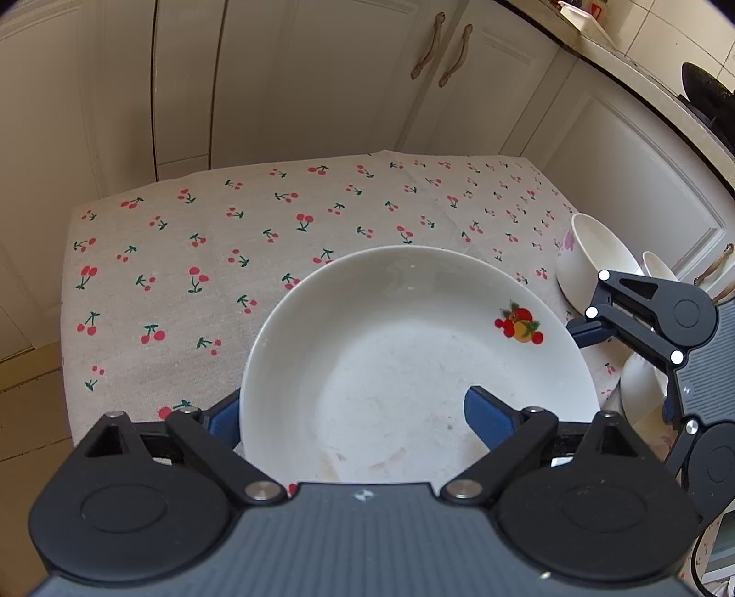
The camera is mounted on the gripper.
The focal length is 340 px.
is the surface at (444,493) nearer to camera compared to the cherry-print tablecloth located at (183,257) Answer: yes
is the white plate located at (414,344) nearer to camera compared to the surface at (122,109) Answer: yes
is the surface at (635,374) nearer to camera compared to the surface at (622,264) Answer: yes
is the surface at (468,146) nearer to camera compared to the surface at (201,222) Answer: no
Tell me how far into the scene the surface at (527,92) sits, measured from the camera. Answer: 66.0 centimeters from the camera.
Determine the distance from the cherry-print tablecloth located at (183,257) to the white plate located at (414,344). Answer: That's roughly 14.3 centimeters.
